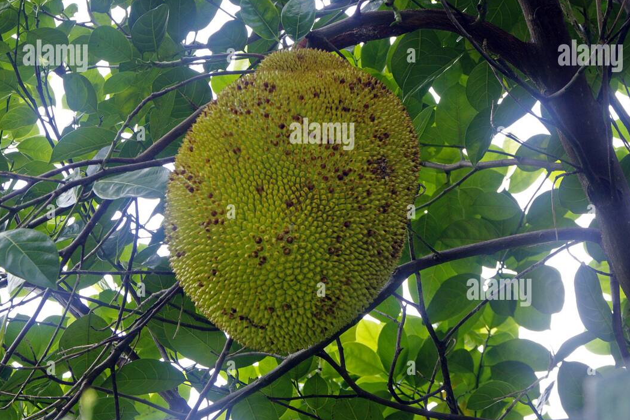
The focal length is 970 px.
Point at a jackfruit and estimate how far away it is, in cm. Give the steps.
Location: (292, 201)
Opposite edges: (241, 342), (342, 60)
Apparent span = √((342 - 241)² + (342 - 60)²) = 300 px
Actual span ≈ 34.7 cm
Distance from the camera = focal length · actual span / apparent span = 970 · 34.7 / 300 = 112.2 cm
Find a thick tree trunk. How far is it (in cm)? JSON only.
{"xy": [580, 117], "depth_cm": 131.6}
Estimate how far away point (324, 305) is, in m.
1.108
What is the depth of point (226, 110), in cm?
117.1
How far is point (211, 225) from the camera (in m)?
1.112
